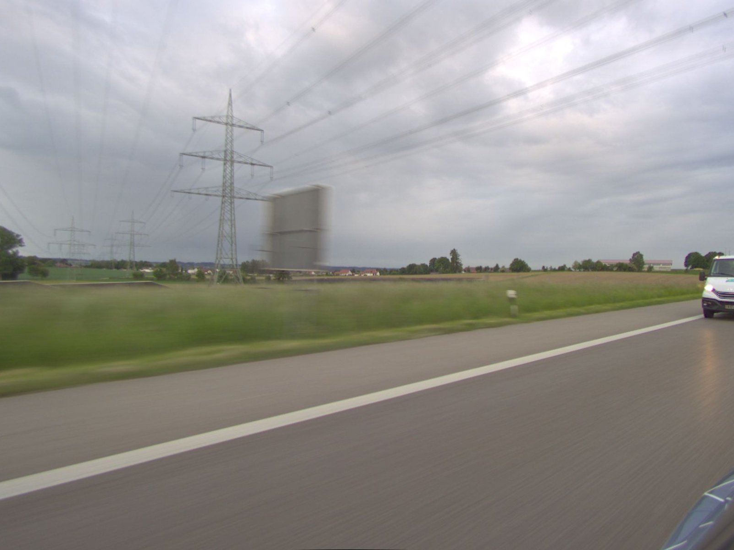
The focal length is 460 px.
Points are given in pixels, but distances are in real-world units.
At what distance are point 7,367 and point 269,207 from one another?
740 cm

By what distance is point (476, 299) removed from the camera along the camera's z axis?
693 inches

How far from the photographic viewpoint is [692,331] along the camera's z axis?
39.3ft

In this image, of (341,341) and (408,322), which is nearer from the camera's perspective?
(341,341)

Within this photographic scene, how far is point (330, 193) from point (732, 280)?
14.1 meters

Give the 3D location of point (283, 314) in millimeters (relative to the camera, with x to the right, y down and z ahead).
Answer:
(-1930, 874, 10488)

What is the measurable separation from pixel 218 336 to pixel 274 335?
4.27ft

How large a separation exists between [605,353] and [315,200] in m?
7.00

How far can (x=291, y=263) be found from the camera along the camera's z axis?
12080 mm

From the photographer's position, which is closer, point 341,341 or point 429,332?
point 341,341

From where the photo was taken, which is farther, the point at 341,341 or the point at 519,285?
the point at 519,285

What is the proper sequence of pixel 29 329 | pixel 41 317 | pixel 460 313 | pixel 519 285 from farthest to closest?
1. pixel 519 285
2. pixel 460 313
3. pixel 41 317
4. pixel 29 329

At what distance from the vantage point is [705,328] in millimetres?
12624

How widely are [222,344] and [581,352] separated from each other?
7.09 meters

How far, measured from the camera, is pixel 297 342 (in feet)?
31.8

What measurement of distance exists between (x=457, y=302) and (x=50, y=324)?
12160mm

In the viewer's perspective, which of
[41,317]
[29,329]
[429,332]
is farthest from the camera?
[429,332]

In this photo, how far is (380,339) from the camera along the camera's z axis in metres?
10.0

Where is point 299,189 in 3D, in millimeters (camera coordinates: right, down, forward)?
(-1760, -2125, 11756)

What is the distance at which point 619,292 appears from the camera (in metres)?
26.3

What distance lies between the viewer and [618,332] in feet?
38.6

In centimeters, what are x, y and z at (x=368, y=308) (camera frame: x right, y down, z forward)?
(3, 92, 1294)

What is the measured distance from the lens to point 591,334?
11419 millimetres
